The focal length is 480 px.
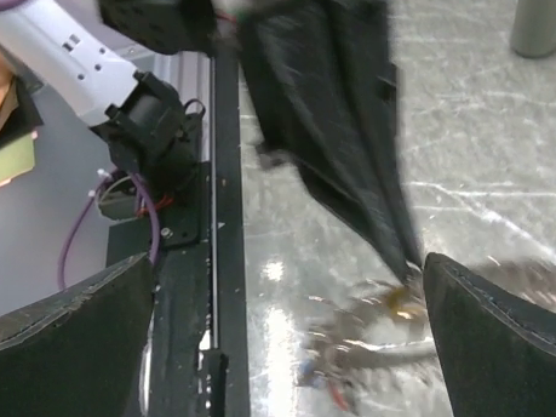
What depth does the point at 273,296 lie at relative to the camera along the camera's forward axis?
0.489 m

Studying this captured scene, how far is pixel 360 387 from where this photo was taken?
0.421 m

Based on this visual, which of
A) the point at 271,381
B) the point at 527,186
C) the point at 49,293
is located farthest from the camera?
the point at 49,293

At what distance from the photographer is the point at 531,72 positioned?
55.5 centimetres

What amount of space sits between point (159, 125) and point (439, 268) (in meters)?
0.407

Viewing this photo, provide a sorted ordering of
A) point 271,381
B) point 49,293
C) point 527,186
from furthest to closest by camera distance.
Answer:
1. point 49,293
2. point 527,186
3. point 271,381

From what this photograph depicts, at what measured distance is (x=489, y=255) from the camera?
452 millimetres

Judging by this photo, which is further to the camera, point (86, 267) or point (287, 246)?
point (86, 267)

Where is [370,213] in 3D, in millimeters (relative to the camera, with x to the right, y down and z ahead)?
(39, 2, 197)

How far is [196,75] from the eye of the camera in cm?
70.3

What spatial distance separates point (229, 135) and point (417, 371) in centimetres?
36.9

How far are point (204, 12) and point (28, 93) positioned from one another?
59.5cm

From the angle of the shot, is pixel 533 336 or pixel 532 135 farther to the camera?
pixel 532 135

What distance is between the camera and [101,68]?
1.494 feet

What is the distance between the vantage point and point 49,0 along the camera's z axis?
1.424 feet

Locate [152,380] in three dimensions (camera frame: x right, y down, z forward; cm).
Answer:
(-12.3, 16.7, 47.1)

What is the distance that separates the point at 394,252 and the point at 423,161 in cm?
35.4

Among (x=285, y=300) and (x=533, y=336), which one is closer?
(x=533, y=336)

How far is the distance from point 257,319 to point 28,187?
0.392m

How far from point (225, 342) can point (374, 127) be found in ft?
1.124

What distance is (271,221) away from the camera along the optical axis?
0.537 metres

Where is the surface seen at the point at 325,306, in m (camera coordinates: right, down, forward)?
(0.047, 0.096, 0.469)

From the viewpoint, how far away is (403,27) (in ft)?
2.132
